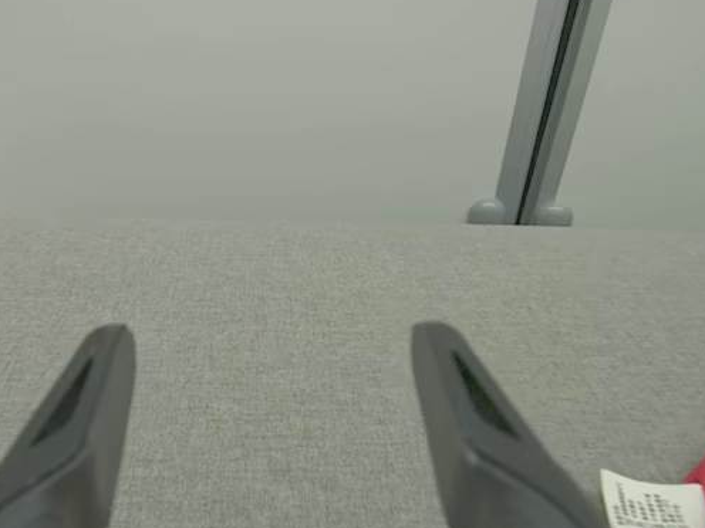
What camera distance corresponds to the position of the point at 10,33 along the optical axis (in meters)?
0.642

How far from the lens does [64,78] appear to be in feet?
2.192

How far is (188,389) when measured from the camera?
26.5 centimetres

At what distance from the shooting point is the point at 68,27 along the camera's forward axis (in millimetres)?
644

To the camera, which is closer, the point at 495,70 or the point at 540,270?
the point at 540,270

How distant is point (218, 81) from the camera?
26.85 inches

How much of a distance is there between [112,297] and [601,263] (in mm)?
259

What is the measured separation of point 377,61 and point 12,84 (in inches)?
14.11

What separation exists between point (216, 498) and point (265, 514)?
0.056 feet

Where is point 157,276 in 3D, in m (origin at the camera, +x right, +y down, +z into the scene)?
(-0.099, 0.006, 0.345)

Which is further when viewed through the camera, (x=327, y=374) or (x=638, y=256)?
(x=638, y=256)

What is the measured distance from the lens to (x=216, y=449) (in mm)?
239

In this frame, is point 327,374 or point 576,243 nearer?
point 327,374

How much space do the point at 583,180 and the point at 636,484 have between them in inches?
22.69

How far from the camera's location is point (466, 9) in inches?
26.29

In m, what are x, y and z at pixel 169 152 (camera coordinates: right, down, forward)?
(-0.190, -0.115, 0.715)

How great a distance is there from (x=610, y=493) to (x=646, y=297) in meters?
0.149

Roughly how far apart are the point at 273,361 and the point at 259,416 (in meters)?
0.035

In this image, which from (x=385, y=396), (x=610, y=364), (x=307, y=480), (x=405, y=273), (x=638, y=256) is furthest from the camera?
(x=638, y=256)

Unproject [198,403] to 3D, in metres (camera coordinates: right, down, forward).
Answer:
(-0.058, 0.053, 0.258)

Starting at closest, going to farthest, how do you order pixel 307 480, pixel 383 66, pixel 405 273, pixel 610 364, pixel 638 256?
pixel 307 480
pixel 610 364
pixel 405 273
pixel 638 256
pixel 383 66

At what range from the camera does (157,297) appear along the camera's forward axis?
32.5 cm

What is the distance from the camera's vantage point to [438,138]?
0.730 metres
